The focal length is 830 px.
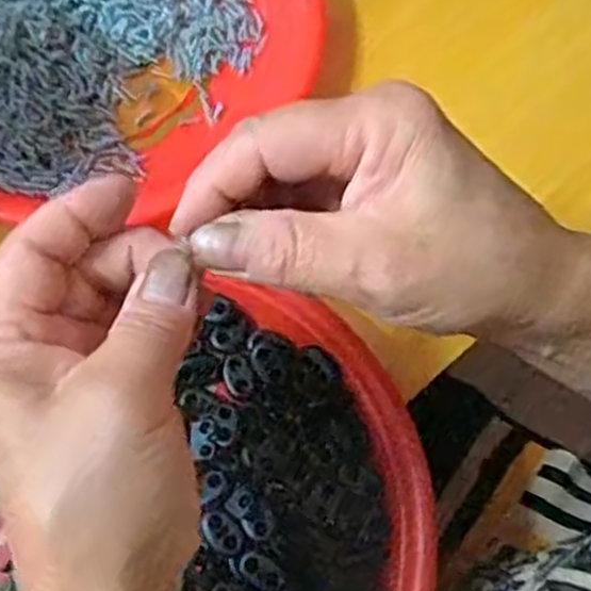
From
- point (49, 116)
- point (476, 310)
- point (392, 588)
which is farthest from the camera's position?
point (49, 116)

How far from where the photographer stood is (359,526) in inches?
13.44

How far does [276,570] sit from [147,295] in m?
0.151

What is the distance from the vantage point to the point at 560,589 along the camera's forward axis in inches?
10.06

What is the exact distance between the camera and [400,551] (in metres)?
0.339

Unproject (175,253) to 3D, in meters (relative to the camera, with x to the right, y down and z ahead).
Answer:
(-0.036, -0.012, 0.246)

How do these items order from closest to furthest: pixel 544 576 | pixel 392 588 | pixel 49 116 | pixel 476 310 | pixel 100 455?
pixel 100 455, pixel 476 310, pixel 544 576, pixel 392 588, pixel 49 116

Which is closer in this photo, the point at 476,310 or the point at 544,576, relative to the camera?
the point at 476,310

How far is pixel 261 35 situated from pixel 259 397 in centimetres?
19.1

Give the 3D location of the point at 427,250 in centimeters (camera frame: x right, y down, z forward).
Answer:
(3.5, -1.2, 23.2)

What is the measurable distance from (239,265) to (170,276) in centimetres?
2.0

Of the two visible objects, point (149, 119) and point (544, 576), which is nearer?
point (544, 576)

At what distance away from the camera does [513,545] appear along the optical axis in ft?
1.379

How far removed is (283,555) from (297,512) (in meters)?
0.018

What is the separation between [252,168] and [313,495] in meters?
0.158

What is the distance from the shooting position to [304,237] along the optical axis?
0.237 m

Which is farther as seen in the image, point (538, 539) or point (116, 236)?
point (538, 539)

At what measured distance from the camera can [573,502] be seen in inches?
17.04

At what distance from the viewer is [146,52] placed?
41.5cm

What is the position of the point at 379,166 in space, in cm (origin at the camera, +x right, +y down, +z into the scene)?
(2.3, -3.6, 23.7)

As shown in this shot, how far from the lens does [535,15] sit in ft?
1.508

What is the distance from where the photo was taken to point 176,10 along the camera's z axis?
0.425 metres

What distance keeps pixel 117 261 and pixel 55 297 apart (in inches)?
0.97
